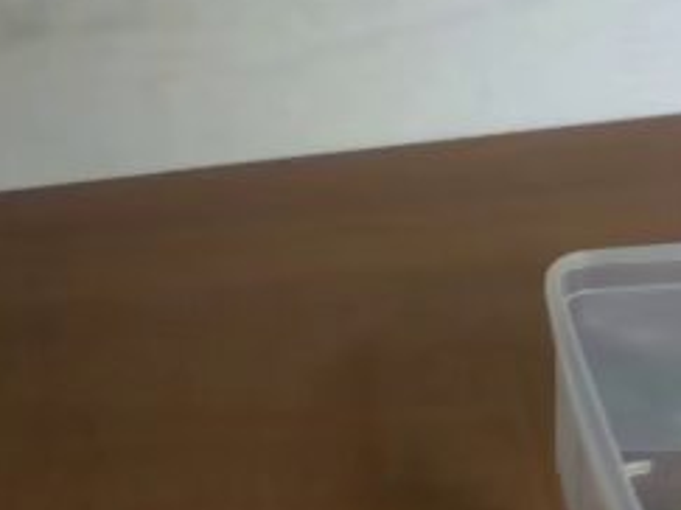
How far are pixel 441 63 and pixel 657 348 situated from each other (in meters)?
0.312

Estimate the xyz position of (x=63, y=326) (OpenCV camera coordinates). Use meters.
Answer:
(-0.164, 0.042, 0.519)

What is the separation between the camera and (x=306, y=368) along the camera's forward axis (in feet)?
1.570

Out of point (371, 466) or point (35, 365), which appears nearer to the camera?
point (371, 466)

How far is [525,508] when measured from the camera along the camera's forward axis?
0.400 meters

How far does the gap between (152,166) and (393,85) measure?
0.182 m

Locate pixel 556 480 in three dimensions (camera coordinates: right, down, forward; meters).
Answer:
(0.089, 0.097, 0.412)

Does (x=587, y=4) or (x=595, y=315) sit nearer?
(x=595, y=315)

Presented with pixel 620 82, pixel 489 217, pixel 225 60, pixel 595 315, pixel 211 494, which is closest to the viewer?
pixel 595 315

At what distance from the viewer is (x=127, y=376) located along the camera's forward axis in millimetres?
480

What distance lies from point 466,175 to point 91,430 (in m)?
0.313

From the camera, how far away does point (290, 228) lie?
59.2 centimetres

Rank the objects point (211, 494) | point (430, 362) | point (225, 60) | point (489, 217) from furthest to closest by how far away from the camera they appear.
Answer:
point (225, 60) > point (489, 217) > point (430, 362) > point (211, 494)

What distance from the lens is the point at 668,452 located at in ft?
1.377

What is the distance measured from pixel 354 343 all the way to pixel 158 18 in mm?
268

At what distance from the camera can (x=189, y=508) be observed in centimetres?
40.3

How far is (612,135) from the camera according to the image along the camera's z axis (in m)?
0.664

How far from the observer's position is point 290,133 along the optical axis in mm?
665

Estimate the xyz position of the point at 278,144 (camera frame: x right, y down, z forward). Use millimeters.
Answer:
(-47, -80, 668)

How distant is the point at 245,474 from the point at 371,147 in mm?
321

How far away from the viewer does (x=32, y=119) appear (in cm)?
63.4

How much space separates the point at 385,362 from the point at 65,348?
17.8cm

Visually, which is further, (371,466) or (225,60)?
(225,60)
